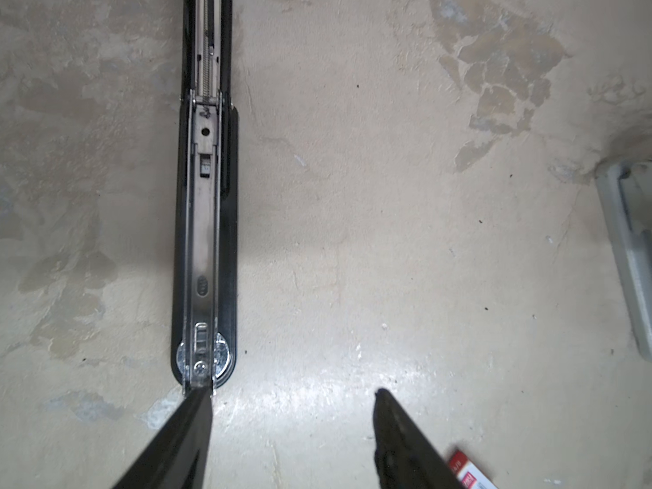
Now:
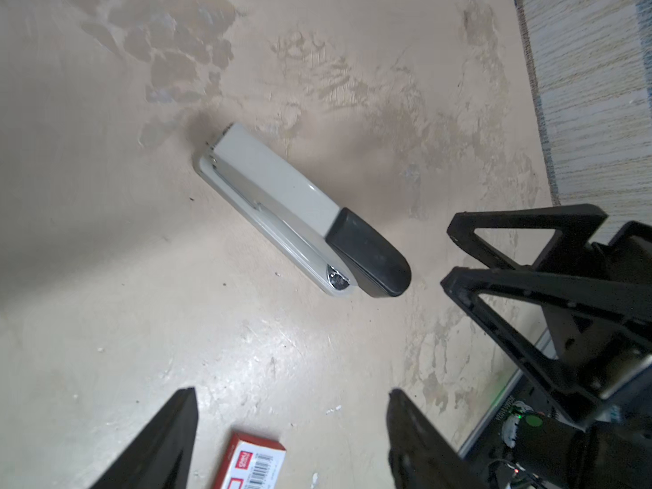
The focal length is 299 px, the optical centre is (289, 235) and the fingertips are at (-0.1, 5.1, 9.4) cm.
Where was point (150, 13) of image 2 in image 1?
[491, 51]
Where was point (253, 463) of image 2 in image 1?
out of view
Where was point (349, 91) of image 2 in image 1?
out of view
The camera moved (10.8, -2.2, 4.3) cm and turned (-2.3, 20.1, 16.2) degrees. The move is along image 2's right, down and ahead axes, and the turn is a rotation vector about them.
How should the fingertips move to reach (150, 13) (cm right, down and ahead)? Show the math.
Match in image 1: (491, 51)
Lens distortion: small
With the camera's turn undone = (491, 51) rotated by (2.3, -20.1, -16.2) degrees = (316, 28)
Parallax in x = 316 − 150 = 166 px
Pixels from centre = 316 − 289 = 27 px
Depth = (focal length × move right − pixels from centre × move ahead) ÷ parallax = (299 × 10.8 − 27 × 4.3) ÷ 166 = (3229.2 − 116.1) ÷ 166 = 3113.1 ÷ 166 = 18.8 cm
Right of the camera ≈ -8.6 cm
Down from the camera ≈ -13.1 cm
Offset = (right, down, depth) − fingertips = (-8.6, -13.1, 18.8) − (-0.1, 5.1, 9.4) = (-8.5, -18.2, 9.4) cm
Between the fingers? no
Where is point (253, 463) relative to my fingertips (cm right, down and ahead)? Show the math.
Match in image 1: out of view, so can't triangulate
Depth ≈ 19.8 cm
Right of the camera ≈ -2.3 cm
Down from the camera ≈ 14.2 cm
Offset = (right, down, depth) − fingertips = (-2.3, 14.2, 19.8) − (-0.1, 5.1, 9.4) = (-2.2, 9.1, 10.4) cm
Between the fingers? no
